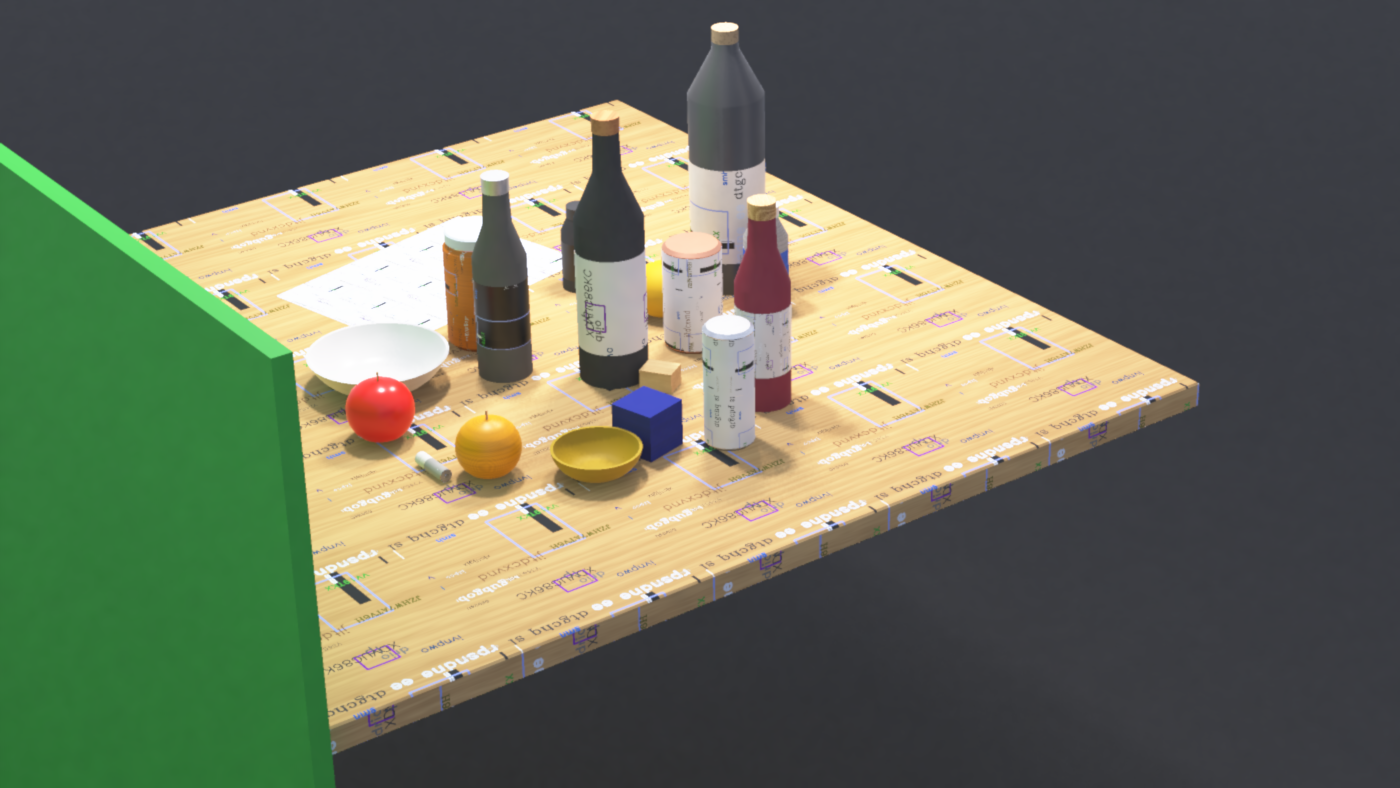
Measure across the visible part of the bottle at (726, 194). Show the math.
Actual span ≈ 31.9 cm
Edge pixels: (725, 23), (727, 295)
Span in pixels = √((727 − 725)² + (295 − 23)²) = 272 px
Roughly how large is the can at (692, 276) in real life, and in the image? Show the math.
Actual span ≈ 13.4 cm
Edge pixels: (692, 232), (692, 353)
Span in pixels = 353 − 232 = 121 px
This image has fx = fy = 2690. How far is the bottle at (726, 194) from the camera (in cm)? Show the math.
Distance = focal length × actual span / span in pixels = 2690 × 31.9 / 272 = 315.5 cm
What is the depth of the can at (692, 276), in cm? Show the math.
Distance = focal length × actual span / span in pixels = 2690 × 13.4 / 121 = 297.9 cm
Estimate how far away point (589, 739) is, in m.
3.731
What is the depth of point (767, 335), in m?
2.810
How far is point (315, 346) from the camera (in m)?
2.929
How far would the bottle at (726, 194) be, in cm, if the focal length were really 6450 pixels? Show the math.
Distance = focal length × actual span / span in pixels = 6450 × 31.9 / 272 = 756.5 cm
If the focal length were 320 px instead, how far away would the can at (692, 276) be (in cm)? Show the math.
Distance = focal length × actual span / span in pixels = 320 × 13.4 / 121 = 35.4 cm
